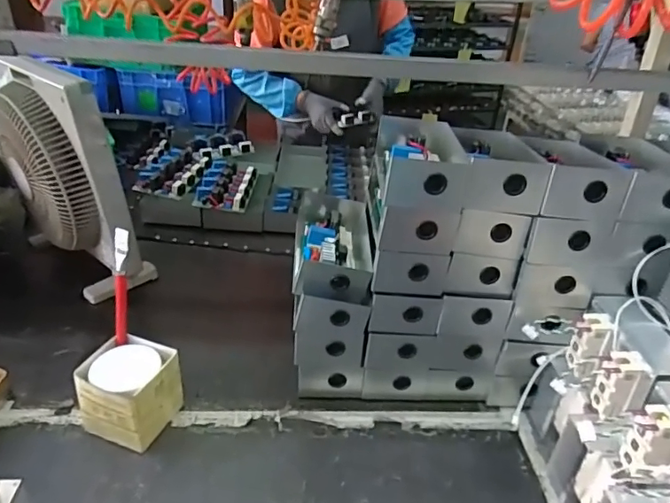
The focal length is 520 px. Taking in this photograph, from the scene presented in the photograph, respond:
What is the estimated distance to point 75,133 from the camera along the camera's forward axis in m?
0.874

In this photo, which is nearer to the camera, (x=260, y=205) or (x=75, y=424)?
(x=75, y=424)

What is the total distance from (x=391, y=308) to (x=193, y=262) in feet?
1.948

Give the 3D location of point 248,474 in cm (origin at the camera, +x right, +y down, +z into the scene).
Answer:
(-12.1, 31.1, 72.2)

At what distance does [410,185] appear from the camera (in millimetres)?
674

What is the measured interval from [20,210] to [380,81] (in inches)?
44.01

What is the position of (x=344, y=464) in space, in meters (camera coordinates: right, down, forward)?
(0.013, 0.307, 0.745)

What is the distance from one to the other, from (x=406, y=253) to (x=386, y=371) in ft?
0.709

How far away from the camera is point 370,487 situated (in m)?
0.716

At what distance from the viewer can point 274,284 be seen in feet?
3.821

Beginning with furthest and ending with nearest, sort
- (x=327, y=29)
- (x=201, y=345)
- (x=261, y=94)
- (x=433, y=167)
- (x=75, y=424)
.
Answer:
1. (x=261, y=94)
2. (x=327, y=29)
3. (x=201, y=345)
4. (x=75, y=424)
5. (x=433, y=167)

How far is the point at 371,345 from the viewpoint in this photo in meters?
0.801

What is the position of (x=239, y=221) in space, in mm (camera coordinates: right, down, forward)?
(-239, -74, 1297)

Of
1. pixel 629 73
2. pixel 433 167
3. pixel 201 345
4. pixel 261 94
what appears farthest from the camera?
pixel 261 94

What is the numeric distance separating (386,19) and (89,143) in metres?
1.159

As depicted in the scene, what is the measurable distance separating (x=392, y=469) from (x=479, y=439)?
0.520 feet

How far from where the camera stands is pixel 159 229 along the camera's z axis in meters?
1.289

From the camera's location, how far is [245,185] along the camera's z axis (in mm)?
1362

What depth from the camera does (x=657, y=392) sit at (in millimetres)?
613

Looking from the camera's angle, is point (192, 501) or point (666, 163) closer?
point (192, 501)

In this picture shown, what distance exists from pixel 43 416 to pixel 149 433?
0.587 feet

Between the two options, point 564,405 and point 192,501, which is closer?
point 192,501

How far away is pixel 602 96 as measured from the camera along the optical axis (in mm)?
2311
